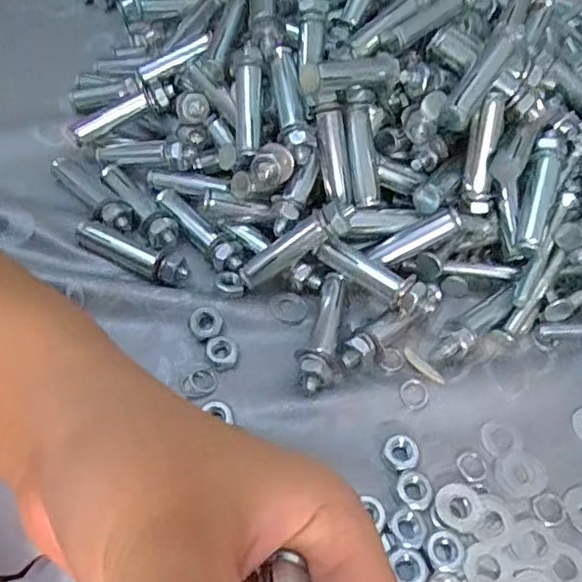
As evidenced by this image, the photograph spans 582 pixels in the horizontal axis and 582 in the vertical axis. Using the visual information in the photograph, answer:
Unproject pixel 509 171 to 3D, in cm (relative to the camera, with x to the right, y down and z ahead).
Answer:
(9.3, -5.1, 26.2)

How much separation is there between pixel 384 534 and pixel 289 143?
0.155 m

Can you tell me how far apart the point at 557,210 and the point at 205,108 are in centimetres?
16.4

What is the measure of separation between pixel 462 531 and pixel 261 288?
0.121 m

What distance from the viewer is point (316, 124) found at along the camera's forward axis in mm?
258

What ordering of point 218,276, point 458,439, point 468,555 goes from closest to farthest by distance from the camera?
1. point 468,555
2. point 458,439
3. point 218,276

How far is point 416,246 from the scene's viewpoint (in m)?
0.258

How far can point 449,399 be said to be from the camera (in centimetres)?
24.0

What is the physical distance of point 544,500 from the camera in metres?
0.222

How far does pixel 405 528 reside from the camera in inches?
8.23

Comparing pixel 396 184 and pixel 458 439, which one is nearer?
pixel 458 439

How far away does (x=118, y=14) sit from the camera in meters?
0.369

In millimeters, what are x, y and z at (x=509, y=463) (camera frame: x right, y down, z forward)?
(81, 64, 228)

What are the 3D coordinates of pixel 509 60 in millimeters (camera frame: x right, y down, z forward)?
(88, -93, 249)

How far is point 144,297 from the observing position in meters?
0.253

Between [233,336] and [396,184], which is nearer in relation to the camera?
[233,336]

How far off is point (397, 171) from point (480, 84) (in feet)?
0.166

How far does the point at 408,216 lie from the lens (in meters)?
0.262

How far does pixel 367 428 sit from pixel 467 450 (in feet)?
0.125

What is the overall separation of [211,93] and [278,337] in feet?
0.398

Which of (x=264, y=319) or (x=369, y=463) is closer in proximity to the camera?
(x=369, y=463)

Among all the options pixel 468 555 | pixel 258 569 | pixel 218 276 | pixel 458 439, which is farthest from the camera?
pixel 218 276

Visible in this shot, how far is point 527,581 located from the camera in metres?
0.205
